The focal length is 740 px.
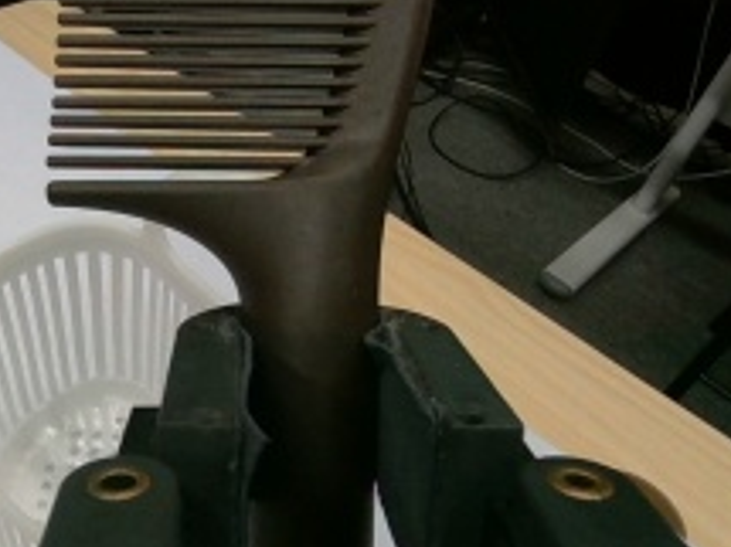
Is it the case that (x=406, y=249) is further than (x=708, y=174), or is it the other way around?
(x=708, y=174)

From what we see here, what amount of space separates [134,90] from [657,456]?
36.5cm

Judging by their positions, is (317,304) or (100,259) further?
(100,259)

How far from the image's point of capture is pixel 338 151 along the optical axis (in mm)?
80

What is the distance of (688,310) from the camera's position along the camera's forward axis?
1523mm

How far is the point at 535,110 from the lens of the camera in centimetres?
177.7

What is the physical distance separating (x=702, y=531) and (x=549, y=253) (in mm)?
1235

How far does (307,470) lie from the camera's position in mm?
83

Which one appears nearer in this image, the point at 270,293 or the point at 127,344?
the point at 270,293

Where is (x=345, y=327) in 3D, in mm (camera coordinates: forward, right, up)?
(84, -2, -6)

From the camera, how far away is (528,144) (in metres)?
1.840

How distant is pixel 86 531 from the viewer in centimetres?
5.6

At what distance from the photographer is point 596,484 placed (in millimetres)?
70

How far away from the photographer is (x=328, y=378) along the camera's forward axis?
0.083m

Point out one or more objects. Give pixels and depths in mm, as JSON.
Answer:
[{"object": "brown comb", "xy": [277, 124], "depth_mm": 80}]

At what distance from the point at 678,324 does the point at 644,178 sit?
44.8cm

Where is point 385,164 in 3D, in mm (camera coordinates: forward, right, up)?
(82, 2, 12)

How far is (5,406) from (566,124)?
1.822 meters
